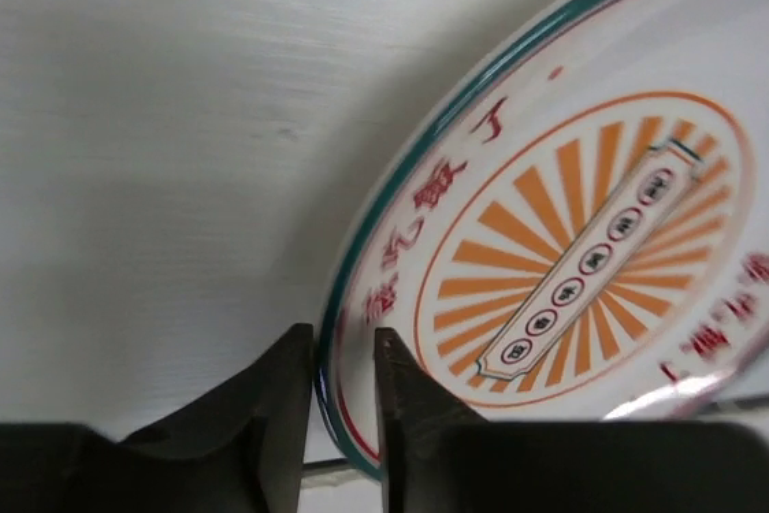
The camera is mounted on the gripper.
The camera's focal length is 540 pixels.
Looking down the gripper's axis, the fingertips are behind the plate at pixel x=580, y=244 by 0.033 m.
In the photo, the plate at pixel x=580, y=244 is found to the right of the gripper.
